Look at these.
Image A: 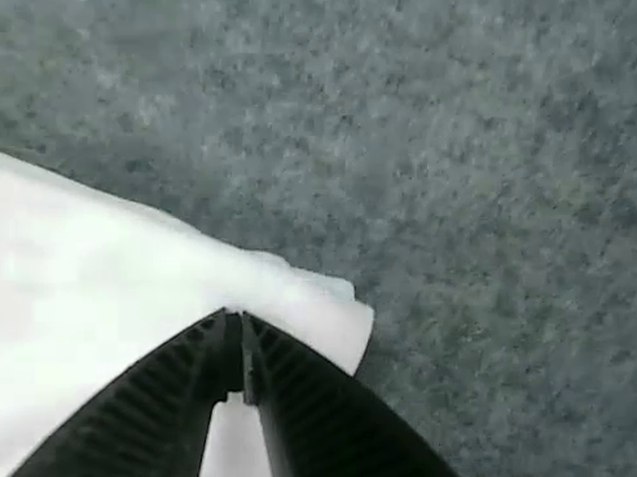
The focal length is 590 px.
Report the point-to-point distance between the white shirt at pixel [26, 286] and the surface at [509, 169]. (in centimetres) 12.1
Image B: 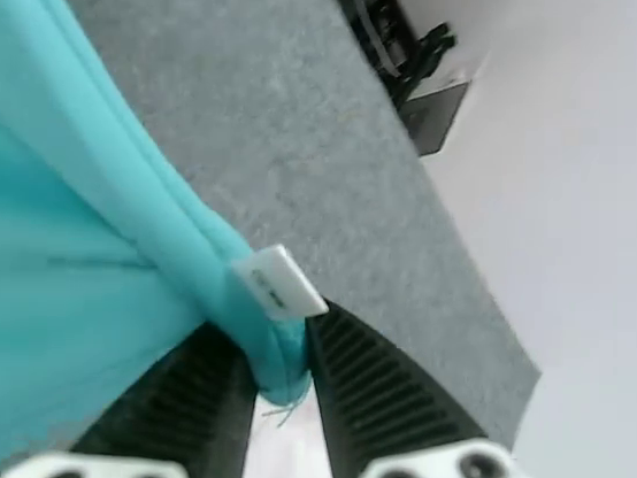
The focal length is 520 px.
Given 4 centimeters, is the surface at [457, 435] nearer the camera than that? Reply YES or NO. NO
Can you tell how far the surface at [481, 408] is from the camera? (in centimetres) 56.0
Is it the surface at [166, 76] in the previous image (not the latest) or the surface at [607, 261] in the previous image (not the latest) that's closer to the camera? surface at [166, 76] in the previous image (not the latest)
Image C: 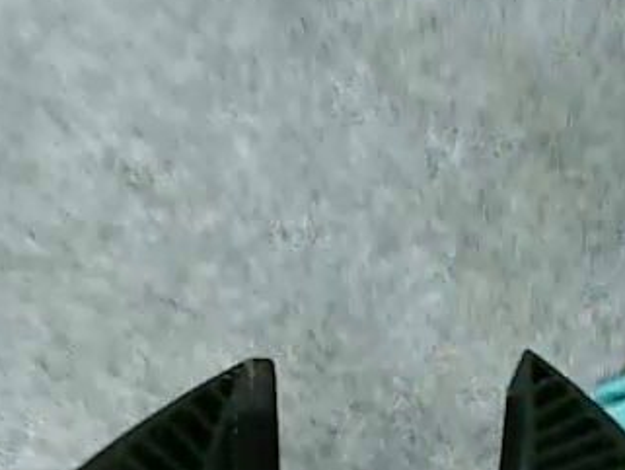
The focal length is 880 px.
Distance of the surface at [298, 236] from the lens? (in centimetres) 22.0
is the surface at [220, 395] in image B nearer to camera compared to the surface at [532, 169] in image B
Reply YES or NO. YES
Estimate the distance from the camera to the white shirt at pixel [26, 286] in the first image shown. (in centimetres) 13.2
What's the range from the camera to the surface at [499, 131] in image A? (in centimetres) 15.1
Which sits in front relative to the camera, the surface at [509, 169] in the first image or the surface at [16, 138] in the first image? surface at [16, 138] in the first image
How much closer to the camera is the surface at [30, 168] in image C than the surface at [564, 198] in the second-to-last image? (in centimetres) 64.5
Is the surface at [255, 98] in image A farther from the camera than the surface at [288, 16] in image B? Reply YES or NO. NO
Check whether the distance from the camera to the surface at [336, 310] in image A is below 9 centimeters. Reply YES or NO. NO
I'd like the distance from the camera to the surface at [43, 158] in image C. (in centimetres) 21.4
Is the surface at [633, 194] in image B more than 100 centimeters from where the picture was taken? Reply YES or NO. NO
